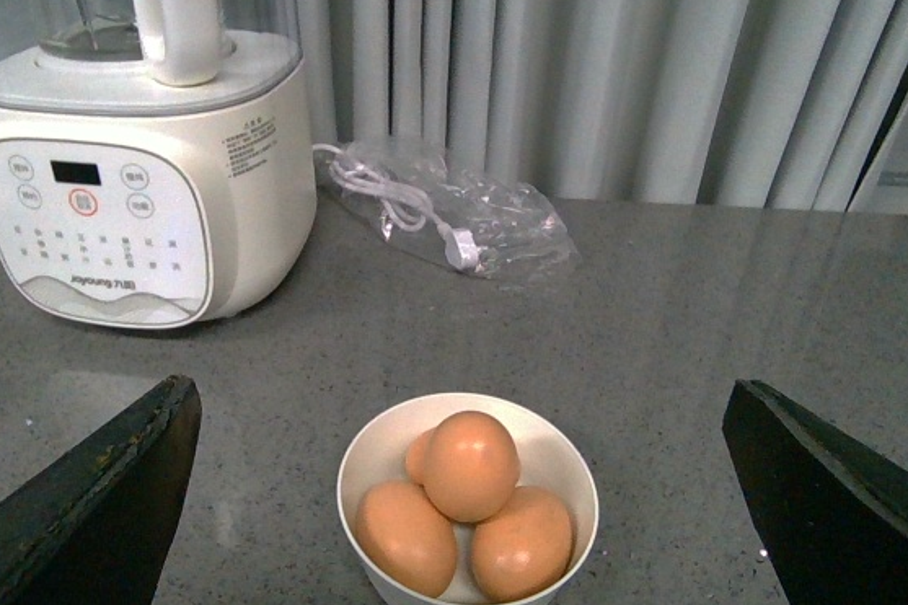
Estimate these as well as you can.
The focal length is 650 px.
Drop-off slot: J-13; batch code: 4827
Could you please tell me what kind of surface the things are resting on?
They are resting on a dark grey, speckled countertop or tabletop.
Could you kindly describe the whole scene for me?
A white bowl holding several brown eggs sits near the front of a speckled grey surface, between two dark gripper fingers. At the back left is a white Joyoung appliance with a control panel, and beside it a white cord and plug lie in a clear plastic bag. A pale grey curtain hangs behind everything.
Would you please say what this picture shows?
The picture shows a white bowl of brown eggs on a grey surface, with a white kitchen appliance and a bagged power cord behind it.
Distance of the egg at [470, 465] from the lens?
The camera is 10.8 inches from the egg at [470, 465].
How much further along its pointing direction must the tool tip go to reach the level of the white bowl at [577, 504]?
Close to 5.0 inches.
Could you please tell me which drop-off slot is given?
The drop-off slot is J-13.
